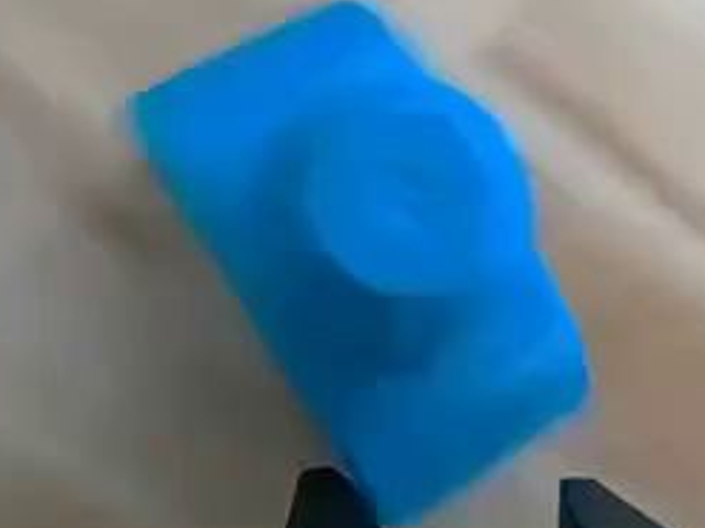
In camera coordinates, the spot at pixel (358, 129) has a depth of 3.5 in.
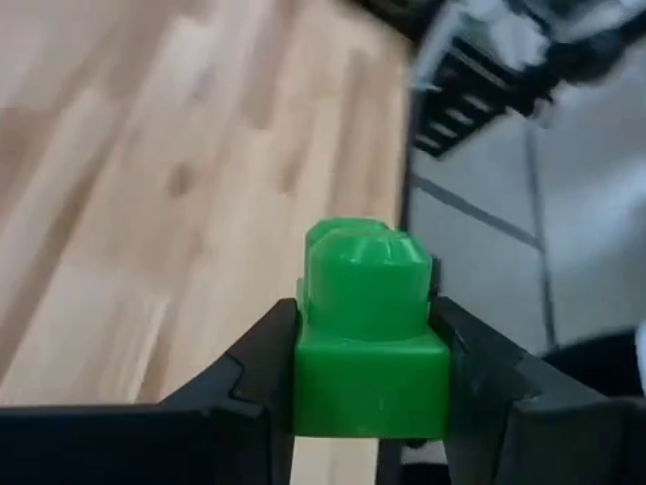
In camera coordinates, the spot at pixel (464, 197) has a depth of 79.1 in.
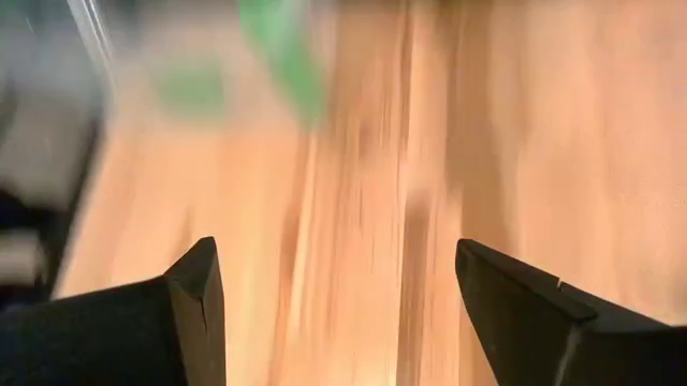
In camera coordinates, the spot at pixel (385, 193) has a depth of 11.6 in.
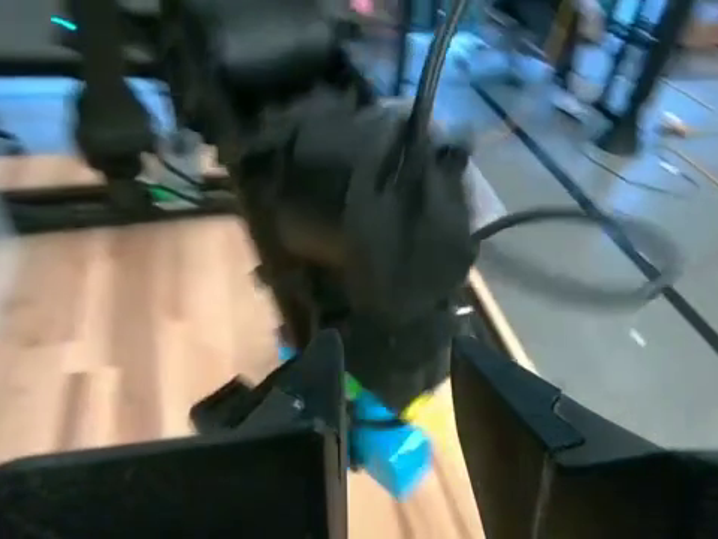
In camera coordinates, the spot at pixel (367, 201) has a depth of 6.5 in.
